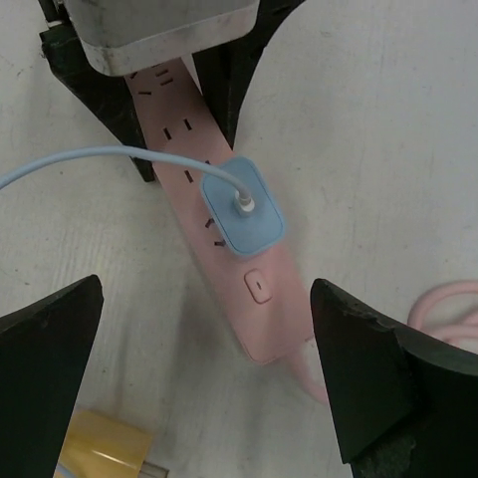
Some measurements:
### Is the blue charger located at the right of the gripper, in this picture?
yes

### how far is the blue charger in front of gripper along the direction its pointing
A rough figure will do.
0.03 m along the approach axis.

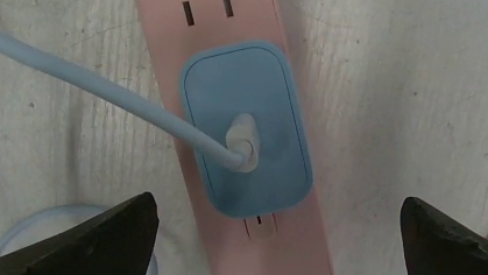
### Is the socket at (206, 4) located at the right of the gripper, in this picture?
no

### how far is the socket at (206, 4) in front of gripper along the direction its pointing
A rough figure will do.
0.05 m along the approach axis.

